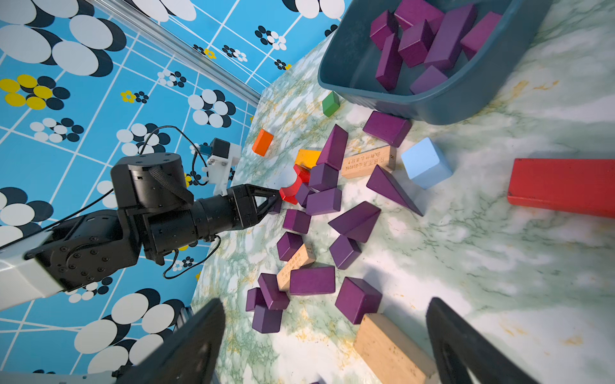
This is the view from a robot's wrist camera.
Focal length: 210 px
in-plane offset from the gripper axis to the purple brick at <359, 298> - right: 0.04 metres and down: 0.08 metres
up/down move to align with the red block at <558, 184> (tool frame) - up: 0.03 metres
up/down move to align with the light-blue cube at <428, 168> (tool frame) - up: 0.02 metres
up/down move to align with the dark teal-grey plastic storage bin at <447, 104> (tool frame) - up: 0.07 metres
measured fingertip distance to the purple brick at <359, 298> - 0.12 metres
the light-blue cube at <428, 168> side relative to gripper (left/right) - right
